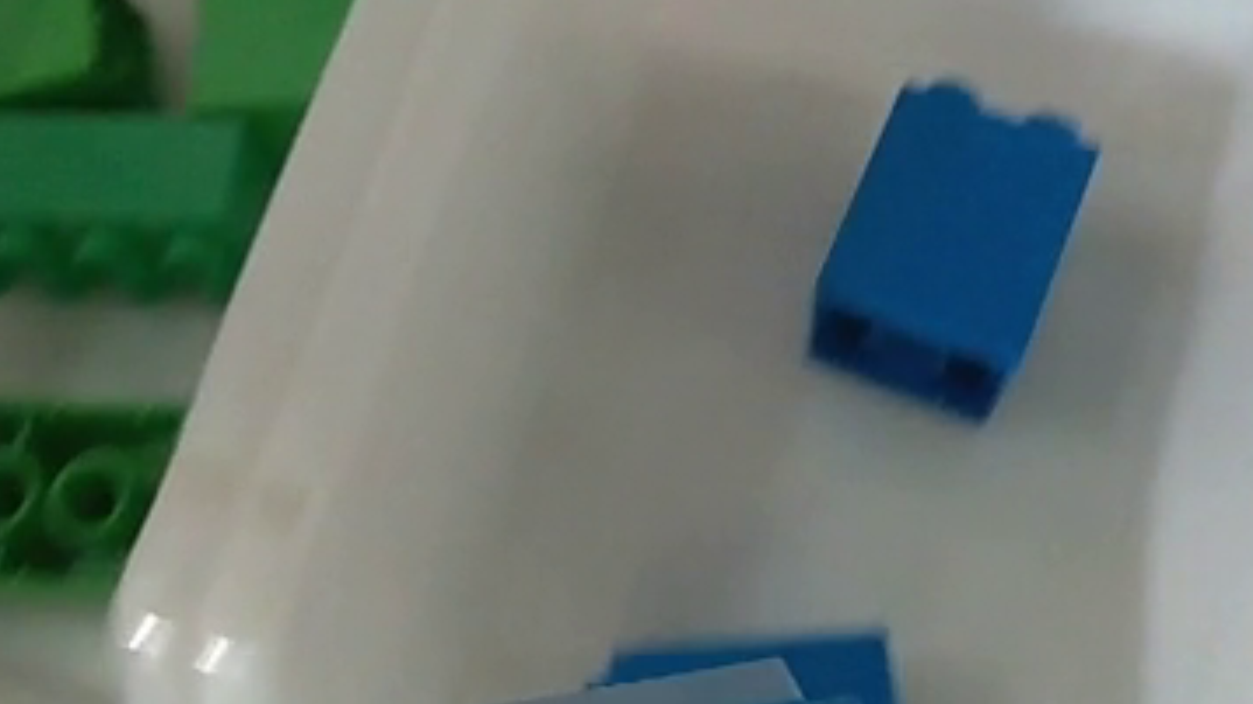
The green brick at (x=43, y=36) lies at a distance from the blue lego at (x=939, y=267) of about one hundred fifty-eight millimetres.
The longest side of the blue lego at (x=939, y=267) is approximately forty-six millimetres.
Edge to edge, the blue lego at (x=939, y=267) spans thirty-two millimetres.
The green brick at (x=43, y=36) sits two hundred forty-one millimetres from the camera.
